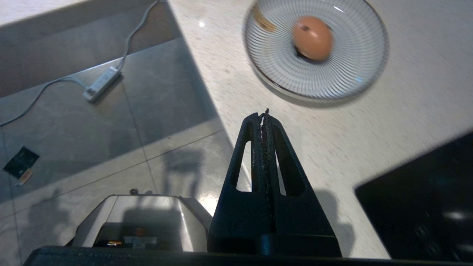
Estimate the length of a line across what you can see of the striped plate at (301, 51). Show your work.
Actual size ≈ 18.2 cm
Edge pixels: (246, 51), (387, 51)
Size in the image = 387 - 246 = 141 px
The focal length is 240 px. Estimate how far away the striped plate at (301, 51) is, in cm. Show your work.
Distance from the camera = focal length × actual size / size in the image = 240 × 18.2 / 141 = 31.0 cm
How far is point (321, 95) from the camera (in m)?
0.285
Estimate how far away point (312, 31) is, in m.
0.296
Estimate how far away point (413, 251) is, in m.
0.244
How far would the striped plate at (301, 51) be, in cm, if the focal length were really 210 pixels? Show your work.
Distance from the camera = focal length × actual size / size in the image = 210 × 18.2 / 141 = 27.1 cm
